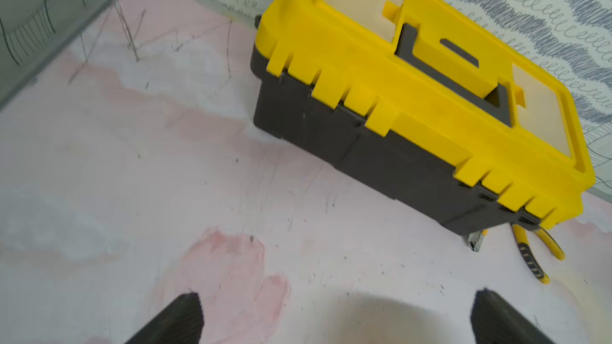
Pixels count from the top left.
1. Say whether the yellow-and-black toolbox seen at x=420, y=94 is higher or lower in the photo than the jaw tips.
higher
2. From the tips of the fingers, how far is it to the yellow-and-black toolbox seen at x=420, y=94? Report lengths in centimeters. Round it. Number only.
19
